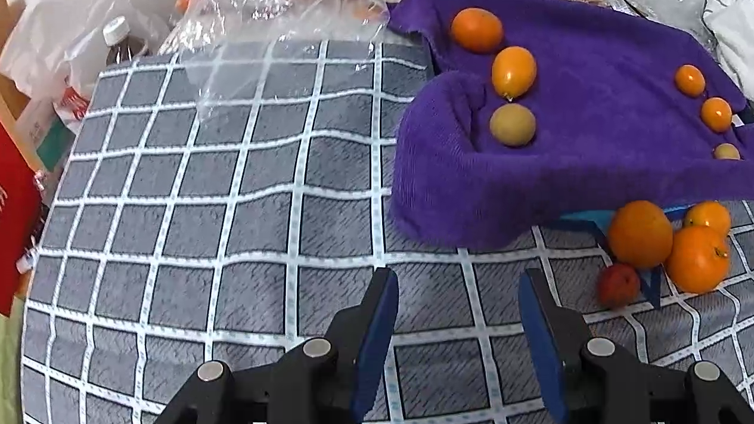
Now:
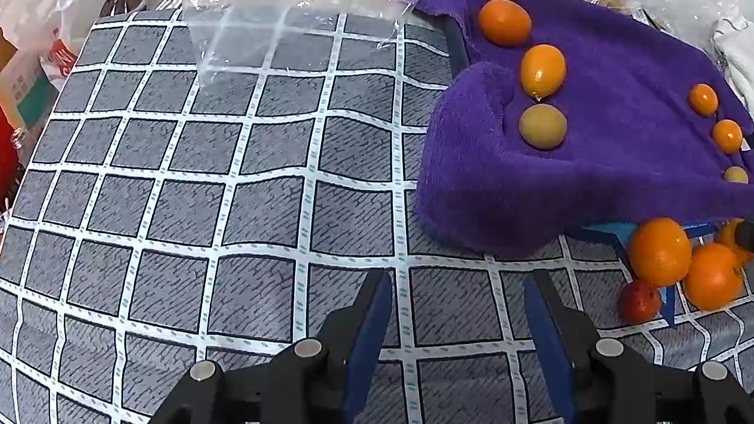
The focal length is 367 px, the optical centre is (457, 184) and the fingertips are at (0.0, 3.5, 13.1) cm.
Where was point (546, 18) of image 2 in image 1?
[520, 21]
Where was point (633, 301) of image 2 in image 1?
[613, 285]
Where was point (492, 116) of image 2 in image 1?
[454, 121]
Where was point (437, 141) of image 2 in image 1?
[406, 149]
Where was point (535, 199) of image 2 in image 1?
[504, 194]
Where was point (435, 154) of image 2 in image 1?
[405, 161]
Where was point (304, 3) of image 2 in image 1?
[287, 36]
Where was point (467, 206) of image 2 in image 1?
[437, 206]
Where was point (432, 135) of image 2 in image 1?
[401, 144]
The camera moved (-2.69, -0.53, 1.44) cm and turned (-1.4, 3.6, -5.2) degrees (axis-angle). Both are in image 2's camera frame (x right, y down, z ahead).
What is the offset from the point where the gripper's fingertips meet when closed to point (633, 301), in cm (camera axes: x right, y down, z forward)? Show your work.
In image 1: (613, 285)
Lens distortion: too large to triangulate
Depth ≈ 16.0 cm
Right of the camera ≈ 8.7 cm
Down from the camera ≈ 5.8 cm
Offset = (right, down, depth) - fingertips = (8.7, 5.8, 16.0) - (0.0, 3.5, 13.1) = (8.7, 2.3, 2.9) cm
Would the fingertips close on that exact spot? no
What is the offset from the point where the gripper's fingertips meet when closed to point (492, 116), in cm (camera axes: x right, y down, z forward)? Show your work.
In image 1: (454, 121)
Lens distortion: small
Corrected for the turn = (454, 121) rotated by (1.4, -3.6, 5.2) degrees = (437, 111)
Shift in x = 437 - 492 = -55 px
Pixels from centre = 437 - 457 = -20 px
Depth = (focal length · move right - pixels from centre · move ahead) / shift = (367 · (-2.69) - (-20) · 1.44) / (-55) = (-987.23 - (-28.8)) / (-55) = -958.43 / (-55) = 17.4 cm
Right of the camera = (x - centre x) · depth / focal length = (492 - 457) · 17.4 / 367 = 1.7 cm
Down from the camera = (y - centre y) · depth / focal length = (116 - 184) · 17.4 / 367 = -3.2 cm
Offset = (right, down, depth) - fingertips = (1.7, -3.2, 17.4) - (0.0, 3.5, 13.1) = (1.7, -6.7, 4.3) cm
Would the fingertips close on that exact spot? no
